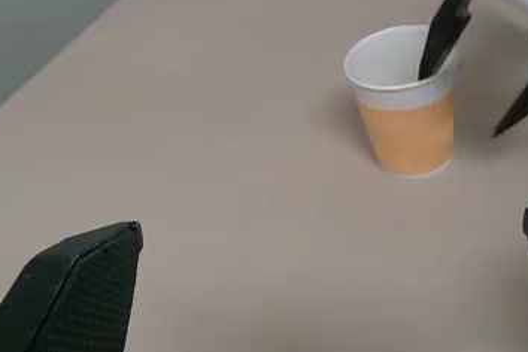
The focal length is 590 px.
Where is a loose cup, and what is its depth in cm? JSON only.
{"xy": [404, 99], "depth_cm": 35.4}
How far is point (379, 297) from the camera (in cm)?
33.7
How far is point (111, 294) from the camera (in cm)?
8.8
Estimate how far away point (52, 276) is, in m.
0.08
